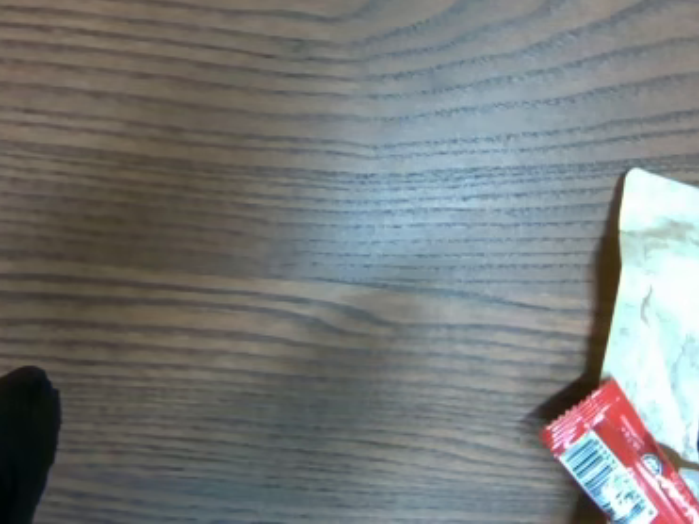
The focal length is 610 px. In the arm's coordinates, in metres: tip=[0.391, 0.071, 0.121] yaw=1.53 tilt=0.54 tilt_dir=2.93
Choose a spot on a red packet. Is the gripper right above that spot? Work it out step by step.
Red packet: pixel (601, 442)
Spot straight below the gripper: (331, 306)
Error right in the image ≈ 0.094 m
Error up in the image ≈ -0.045 m
Image right, in the arm's axes = (cos(yaw), sin(yaw)) = (cos(1.53), sin(1.53)) = (0.041, 0.999)
Image up, in the arm's axes = (-sin(yaw), cos(yaw)) = (-0.999, 0.041)
Move = error right * image right + error up * image up = 0.094 * (0.041, 0.999) + (-0.045) * (-0.999, 0.041) = (0.049, 0.092) m
New position = tip + move = (0.391, 0.071) + (0.049, 0.092) = (0.440, 0.163) m
Distance to move = sqrt(0.049^2 + 0.092^2) = 0.104 m
Lined up (within 0.02 m)? 0.104 >= 0.02, so no
